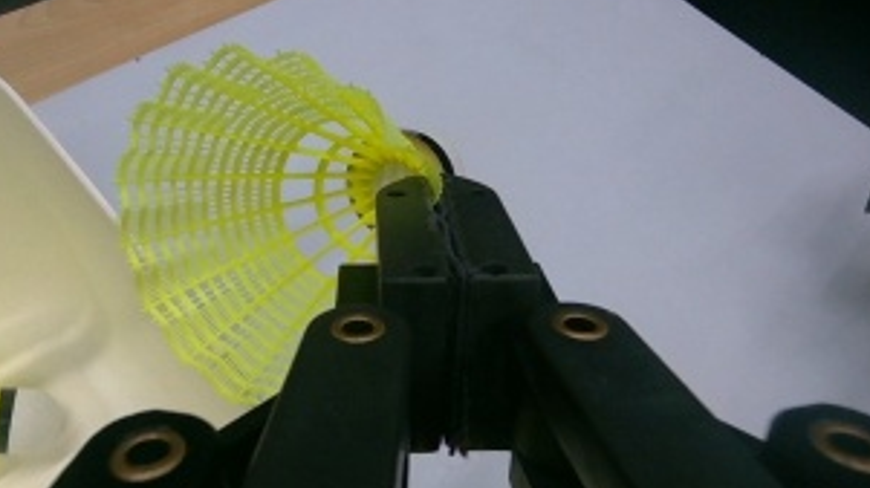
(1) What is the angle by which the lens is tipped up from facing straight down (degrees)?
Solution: 35 degrees
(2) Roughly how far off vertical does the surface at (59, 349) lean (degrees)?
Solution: 81 degrees
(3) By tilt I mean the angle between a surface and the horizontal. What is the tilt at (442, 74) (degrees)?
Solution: 0 degrees
